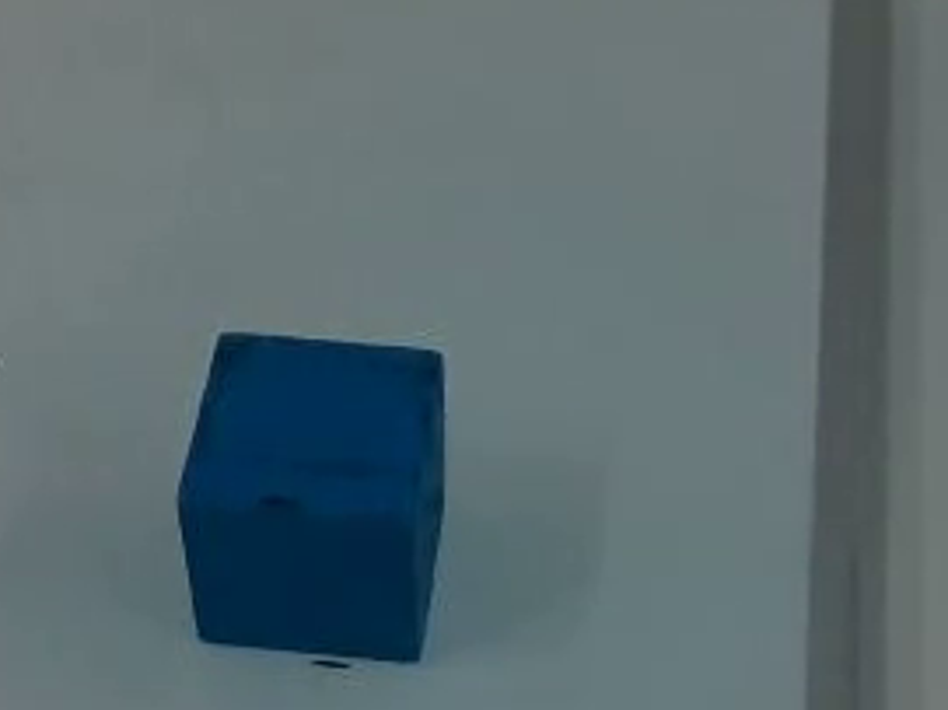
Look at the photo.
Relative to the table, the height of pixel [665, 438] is 0.0cm.
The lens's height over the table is 37.6cm.
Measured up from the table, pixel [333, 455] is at 5.4cm.
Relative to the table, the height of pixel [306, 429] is 5.4cm.
